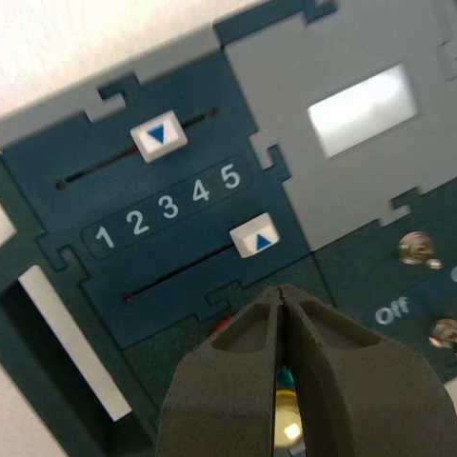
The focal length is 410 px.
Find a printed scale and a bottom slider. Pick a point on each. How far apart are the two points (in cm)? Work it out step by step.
Printed scale: pixel (167, 205), depth ≈ 17.8 cm
Bottom slider: pixel (254, 238), depth ≈ 17.4 cm
Offset across the image ≈ 4.0 cm
Depth offset = 17.8 - 17.4 = 0.4 cm
Distance = √(offset across the image² + depth offset²) = √(4.0² + 0.4²) = 4.0 cm
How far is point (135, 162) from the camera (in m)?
0.17
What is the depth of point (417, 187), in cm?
20.1
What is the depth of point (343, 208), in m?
0.20
